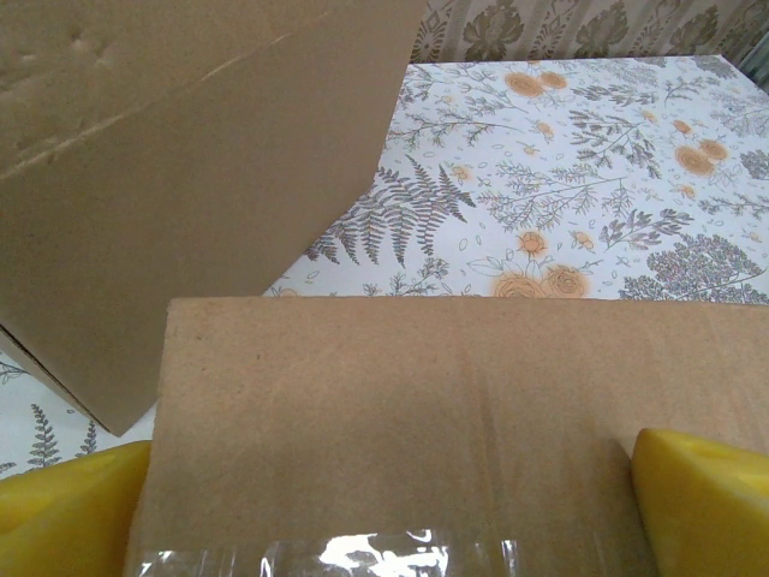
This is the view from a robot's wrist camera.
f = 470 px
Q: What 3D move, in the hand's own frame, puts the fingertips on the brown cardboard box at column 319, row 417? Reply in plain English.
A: It's 0.014m left, 0.015m up and 0.004m back.
